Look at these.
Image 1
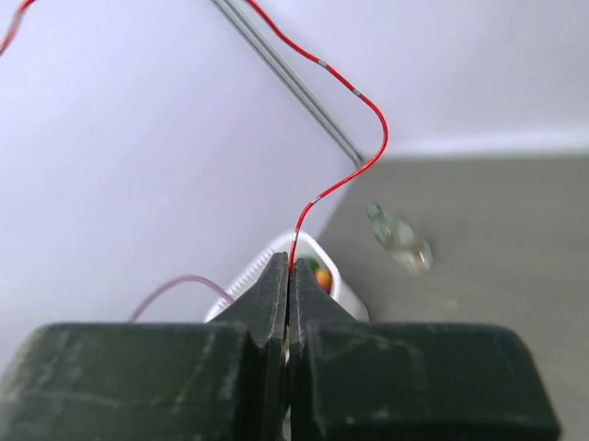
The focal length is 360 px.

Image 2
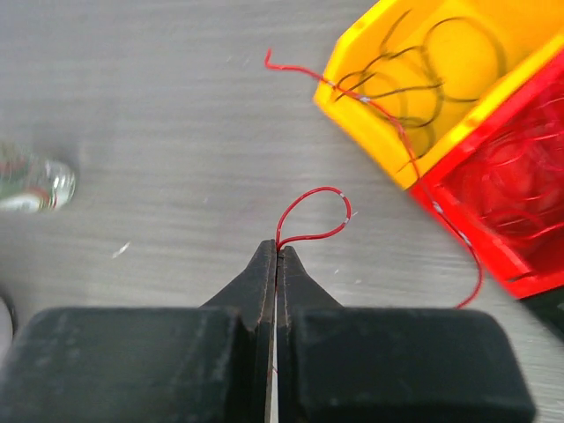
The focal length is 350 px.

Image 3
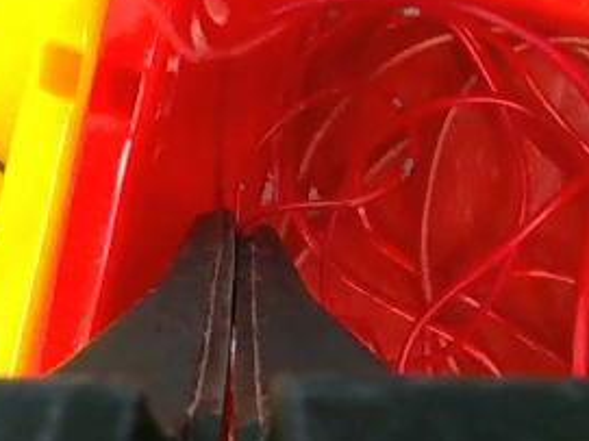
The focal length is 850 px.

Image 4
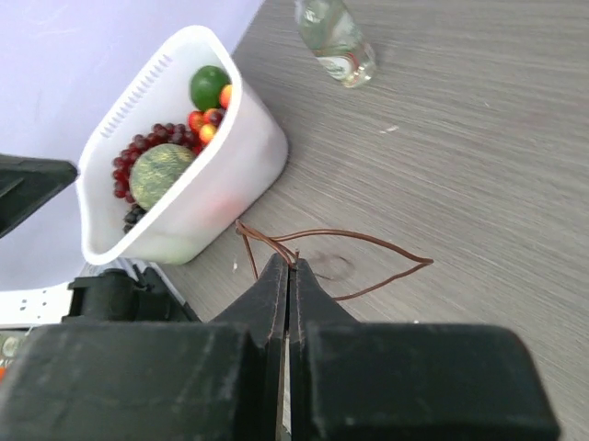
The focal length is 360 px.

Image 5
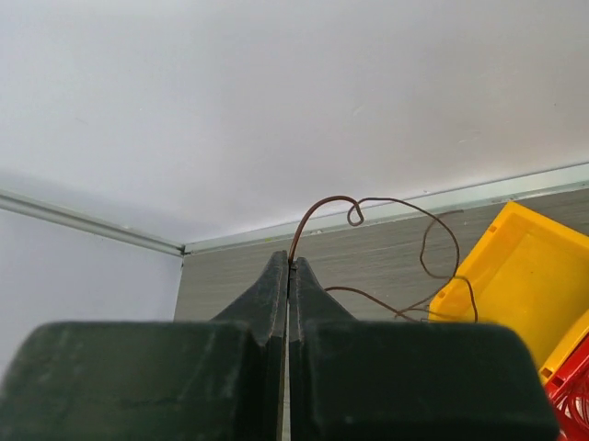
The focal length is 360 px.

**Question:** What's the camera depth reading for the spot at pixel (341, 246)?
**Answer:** 0.594m

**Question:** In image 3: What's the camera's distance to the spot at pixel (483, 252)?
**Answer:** 0.182m

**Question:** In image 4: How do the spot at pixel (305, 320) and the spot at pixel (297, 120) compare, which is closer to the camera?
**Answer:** the spot at pixel (305, 320)

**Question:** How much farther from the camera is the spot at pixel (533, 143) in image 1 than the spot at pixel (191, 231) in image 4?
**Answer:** 0.155m

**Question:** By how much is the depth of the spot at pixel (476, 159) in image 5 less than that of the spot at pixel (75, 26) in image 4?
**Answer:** 0.164m

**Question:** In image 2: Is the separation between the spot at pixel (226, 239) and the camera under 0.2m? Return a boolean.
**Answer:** false

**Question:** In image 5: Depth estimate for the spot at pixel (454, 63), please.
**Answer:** 0.301m

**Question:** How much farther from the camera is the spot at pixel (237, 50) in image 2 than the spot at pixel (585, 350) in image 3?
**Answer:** 0.195m

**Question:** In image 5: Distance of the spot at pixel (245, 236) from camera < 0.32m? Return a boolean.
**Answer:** false

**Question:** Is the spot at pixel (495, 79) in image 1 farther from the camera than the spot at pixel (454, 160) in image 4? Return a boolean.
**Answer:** true

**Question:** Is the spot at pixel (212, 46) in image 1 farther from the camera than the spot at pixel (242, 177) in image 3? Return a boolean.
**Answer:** true

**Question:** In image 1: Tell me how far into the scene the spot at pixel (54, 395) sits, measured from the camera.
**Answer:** 0.031m

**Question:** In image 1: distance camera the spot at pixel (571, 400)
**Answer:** 0.430m

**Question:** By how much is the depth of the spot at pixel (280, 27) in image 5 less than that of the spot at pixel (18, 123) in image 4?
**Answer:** 0.327m

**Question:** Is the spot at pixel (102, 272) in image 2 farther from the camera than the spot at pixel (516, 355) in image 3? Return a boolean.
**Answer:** true

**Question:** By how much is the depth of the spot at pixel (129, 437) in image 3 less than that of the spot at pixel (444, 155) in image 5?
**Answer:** 0.397m

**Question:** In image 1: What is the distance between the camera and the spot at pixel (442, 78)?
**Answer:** 0.681m

